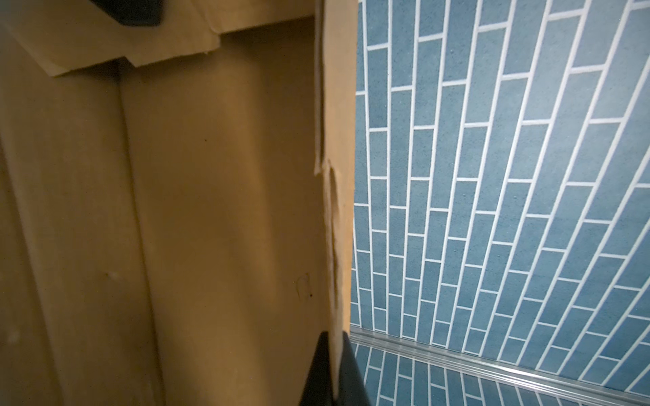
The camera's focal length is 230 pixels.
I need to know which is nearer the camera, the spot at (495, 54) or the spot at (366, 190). spot at (495, 54)
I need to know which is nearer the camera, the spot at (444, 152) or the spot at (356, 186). spot at (444, 152)
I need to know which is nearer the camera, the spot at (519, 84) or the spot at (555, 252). spot at (519, 84)
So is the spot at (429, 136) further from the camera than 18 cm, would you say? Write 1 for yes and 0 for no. 1
